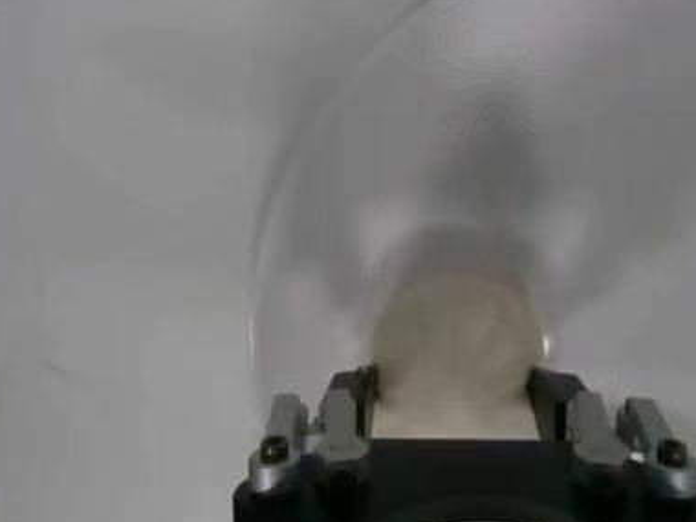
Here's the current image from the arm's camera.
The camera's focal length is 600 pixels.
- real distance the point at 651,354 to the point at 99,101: 26.3 cm
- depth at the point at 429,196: 24.8 cm
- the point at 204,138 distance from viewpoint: 26.8 cm
